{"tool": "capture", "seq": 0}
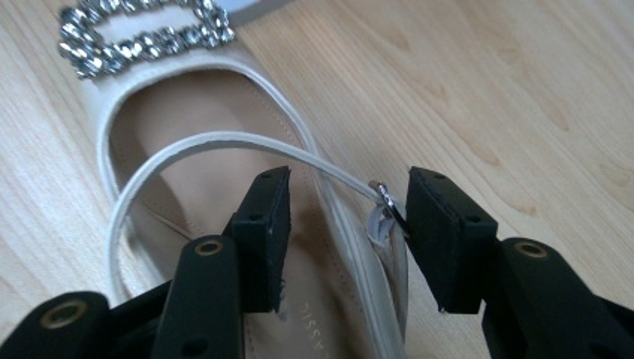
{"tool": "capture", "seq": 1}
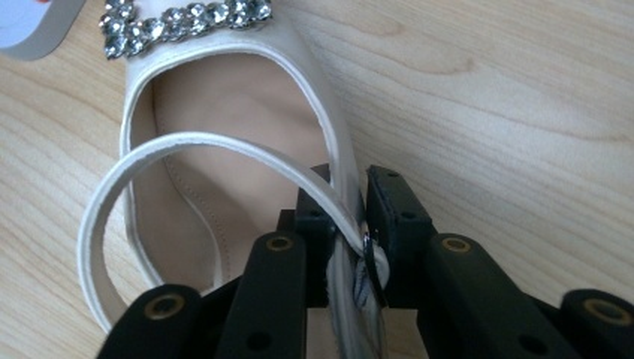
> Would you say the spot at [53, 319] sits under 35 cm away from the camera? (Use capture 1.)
Yes
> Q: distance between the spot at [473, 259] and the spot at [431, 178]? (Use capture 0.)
2.9 cm
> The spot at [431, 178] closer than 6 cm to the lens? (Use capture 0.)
No
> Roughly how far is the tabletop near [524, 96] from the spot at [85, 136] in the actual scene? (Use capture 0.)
23.8 cm
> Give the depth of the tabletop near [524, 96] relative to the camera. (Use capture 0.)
19.7 cm
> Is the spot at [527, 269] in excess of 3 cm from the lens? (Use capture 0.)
Yes
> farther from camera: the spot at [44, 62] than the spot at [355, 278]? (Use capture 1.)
Yes
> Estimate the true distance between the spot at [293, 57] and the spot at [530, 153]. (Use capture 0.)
14.7 cm
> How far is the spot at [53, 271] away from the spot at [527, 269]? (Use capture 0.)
16.1 cm
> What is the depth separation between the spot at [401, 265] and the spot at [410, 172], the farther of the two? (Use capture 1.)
5.8 cm
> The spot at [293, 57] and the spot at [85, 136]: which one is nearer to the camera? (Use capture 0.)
The spot at [85, 136]
